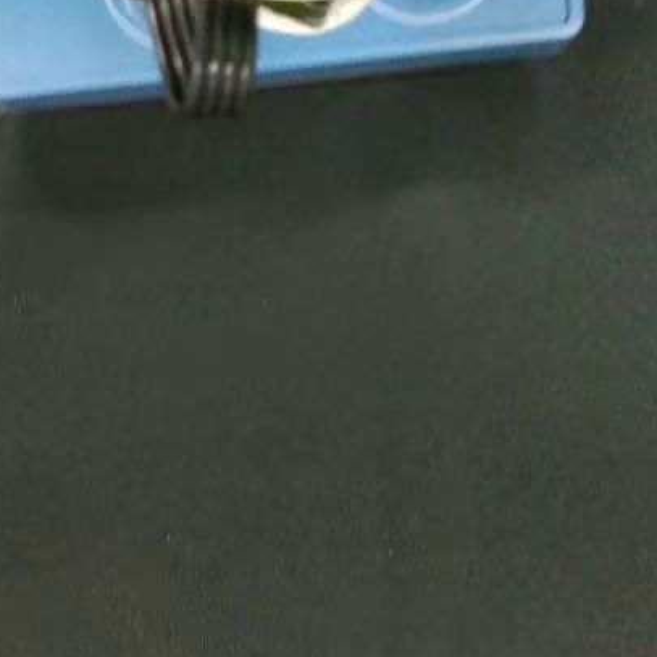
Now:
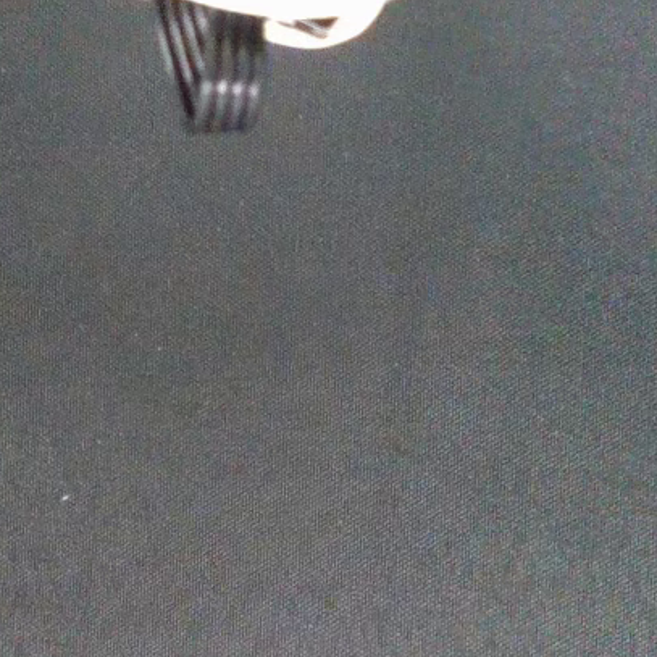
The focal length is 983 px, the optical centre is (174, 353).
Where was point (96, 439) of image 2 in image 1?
[131, 628]
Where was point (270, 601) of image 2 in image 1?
out of view
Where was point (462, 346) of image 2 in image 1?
[438, 529]
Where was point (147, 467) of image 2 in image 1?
[177, 651]
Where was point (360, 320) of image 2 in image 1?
[350, 511]
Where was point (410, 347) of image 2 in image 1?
[394, 532]
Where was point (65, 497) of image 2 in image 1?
out of view
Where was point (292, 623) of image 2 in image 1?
out of view
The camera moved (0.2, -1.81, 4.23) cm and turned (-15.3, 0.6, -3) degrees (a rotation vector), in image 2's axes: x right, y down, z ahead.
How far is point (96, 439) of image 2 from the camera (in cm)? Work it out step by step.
Same point in image 1: (131, 628)
Lens distortion: small
With the camera's turn undone = (131, 628) rotated by (15.3, -0.6, 3) degrees = (115, 356)
Parallax in y = 356 − 439 = -83 px
Pixels from centre = 356 − 353 = 3 px
Depth = (focal length × move down − pixels from centre × move ahead) / parallax = (983 × (-1.81) − 3 × 4.23) / (-83) = (-1779.23 − 12.69) / (-83) = -1791.92 / (-83) = 21.6 cm
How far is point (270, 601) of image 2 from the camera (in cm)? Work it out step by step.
Same point in image 1: out of view, so can't triangulate
Depth ≈ 20.8 cm
